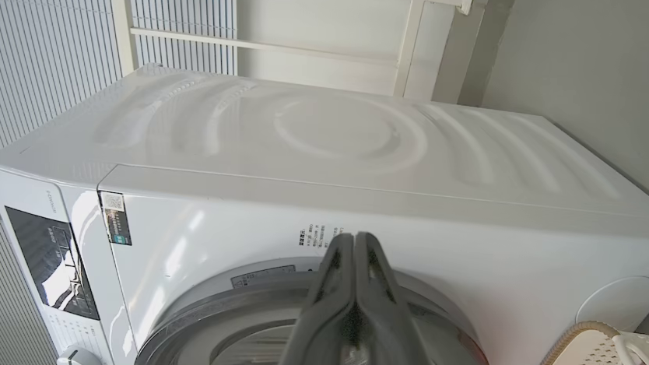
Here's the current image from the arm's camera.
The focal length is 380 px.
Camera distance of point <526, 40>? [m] The camera is 0.884 m from point <526, 40>.
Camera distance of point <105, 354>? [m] The camera is 0.530 m from point <105, 354>.
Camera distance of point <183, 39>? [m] The camera is 1.169 m from point <183, 39>.
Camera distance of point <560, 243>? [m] The camera is 0.409 m from point <560, 243>.
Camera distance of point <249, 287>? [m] The camera is 0.412 m from point <249, 287>.
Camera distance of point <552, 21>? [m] The camera is 0.786 m from point <552, 21>.
